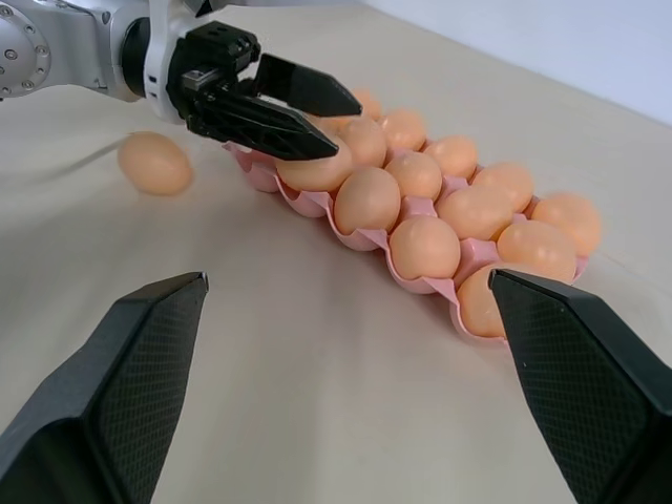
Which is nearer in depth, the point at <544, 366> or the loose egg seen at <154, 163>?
The point at <544, 366> sits closer.
